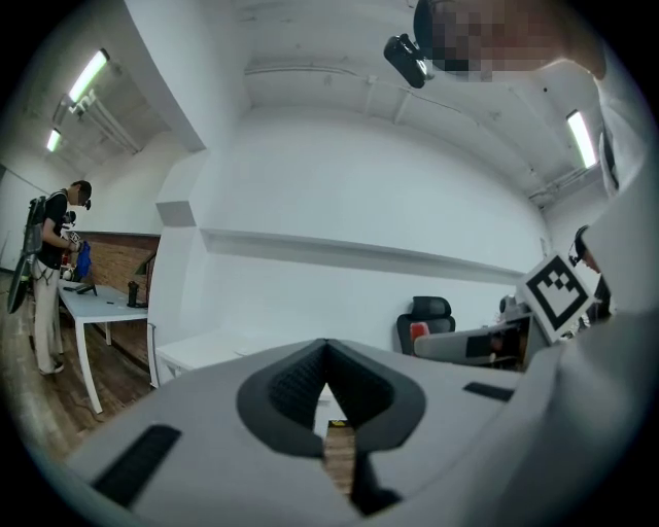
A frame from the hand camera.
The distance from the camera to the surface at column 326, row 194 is 1043 mm.
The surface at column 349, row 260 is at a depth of 1133 mm.
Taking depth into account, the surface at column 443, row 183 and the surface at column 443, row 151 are 532 mm apart.
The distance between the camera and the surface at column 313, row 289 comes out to 1077 mm.
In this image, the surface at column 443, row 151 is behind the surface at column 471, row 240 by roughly 169 mm.
